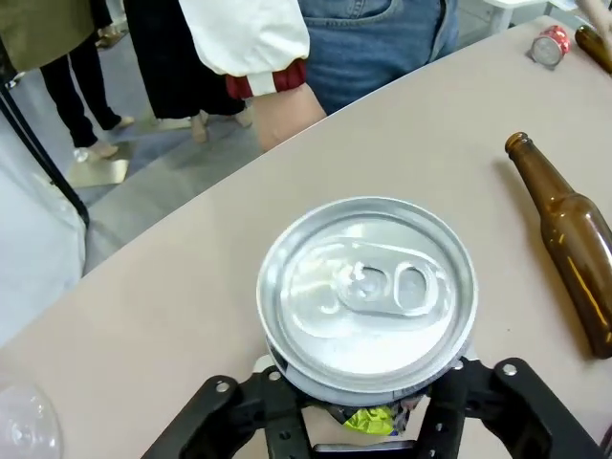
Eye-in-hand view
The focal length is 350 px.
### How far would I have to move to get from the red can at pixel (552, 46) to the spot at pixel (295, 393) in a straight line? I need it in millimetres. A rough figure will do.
560

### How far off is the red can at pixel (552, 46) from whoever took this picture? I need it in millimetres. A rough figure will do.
364

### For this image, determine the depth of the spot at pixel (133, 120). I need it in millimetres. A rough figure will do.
1583

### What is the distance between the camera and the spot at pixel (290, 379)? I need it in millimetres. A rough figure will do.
97

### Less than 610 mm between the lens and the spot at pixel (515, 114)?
Yes.

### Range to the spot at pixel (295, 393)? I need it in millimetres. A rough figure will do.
96

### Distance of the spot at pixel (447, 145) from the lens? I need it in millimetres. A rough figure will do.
289

